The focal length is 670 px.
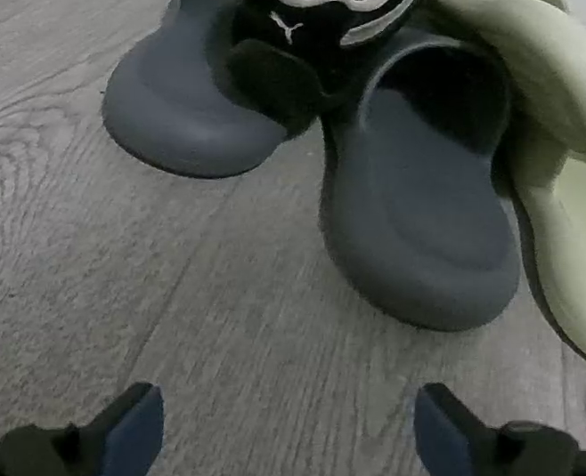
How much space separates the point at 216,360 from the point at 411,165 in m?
0.162

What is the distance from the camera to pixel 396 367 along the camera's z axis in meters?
0.291

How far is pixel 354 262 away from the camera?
31.4 cm

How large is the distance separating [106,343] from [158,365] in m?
0.022

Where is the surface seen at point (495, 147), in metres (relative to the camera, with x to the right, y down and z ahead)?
(0.123, -0.055, 0.389)

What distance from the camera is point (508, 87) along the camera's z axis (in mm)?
372

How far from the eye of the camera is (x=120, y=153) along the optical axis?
0.338 m

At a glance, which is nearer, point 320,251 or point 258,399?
point 258,399

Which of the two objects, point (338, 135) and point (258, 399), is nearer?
point (258, 399)

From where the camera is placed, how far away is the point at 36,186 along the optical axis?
0.302 m

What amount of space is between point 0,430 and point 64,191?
0.130 meters

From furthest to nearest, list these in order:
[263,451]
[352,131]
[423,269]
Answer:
[352,131], [423,269], [263,451]

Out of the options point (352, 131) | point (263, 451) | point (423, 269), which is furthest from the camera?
point (352, 131)

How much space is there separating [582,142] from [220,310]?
0.686ft

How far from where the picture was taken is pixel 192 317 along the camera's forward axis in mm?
277

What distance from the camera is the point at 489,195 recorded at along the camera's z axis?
1.199 ft

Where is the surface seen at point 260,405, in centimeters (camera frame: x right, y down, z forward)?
(-1.3, 6.5, 25.5)

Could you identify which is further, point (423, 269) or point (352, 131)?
point (352, 131)

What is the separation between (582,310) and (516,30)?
5.92 inches

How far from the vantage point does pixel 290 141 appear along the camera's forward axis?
15.43 inches

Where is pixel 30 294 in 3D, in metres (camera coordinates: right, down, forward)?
(-0.107, 0.023, 0.258)

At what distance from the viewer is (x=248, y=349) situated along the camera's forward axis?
0.274m

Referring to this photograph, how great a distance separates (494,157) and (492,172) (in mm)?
12
